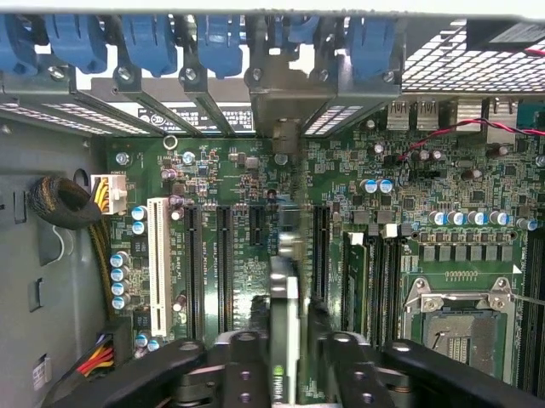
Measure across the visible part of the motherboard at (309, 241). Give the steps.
True size ~ 27.5 cm
Edge pixels: (111, 226), (527, 258)
Size in pixels = sqrt((527 - 111)**2 + (258 - 226)**2) = 417 px
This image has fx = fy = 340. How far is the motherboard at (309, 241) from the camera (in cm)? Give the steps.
Distance = focal length * true size / size in pixels = 340 * 27.5 / 417 = 22.4 cm
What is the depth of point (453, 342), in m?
0.22
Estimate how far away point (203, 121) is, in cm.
16.8
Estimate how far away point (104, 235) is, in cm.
21.0
